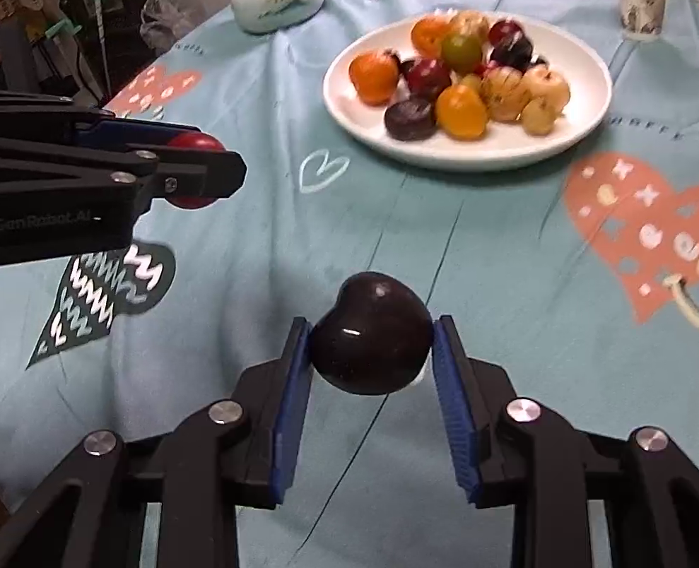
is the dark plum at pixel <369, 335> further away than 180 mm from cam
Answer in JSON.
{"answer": false}
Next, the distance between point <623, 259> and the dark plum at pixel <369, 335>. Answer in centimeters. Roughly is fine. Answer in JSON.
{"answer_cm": 21}
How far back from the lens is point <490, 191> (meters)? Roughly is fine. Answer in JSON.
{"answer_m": 0.29}
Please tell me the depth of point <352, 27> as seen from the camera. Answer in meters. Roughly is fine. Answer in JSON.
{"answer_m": 0.47}
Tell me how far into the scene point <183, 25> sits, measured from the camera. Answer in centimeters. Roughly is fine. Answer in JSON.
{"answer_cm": 104}
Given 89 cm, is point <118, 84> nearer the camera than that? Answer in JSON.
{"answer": false}
